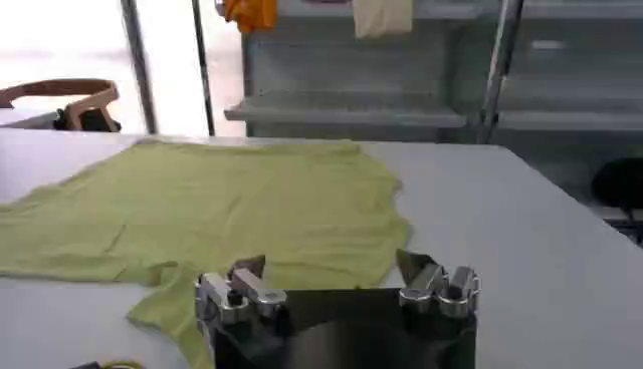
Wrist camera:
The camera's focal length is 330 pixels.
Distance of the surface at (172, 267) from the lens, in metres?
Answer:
0.319 m
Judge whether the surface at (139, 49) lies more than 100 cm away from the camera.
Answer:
yes
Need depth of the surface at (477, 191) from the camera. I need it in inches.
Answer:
19.6 in
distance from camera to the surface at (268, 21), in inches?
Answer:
43.8 in
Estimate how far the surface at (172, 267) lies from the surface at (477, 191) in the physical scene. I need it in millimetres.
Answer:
423 mm
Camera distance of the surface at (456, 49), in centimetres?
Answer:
136.3 cm
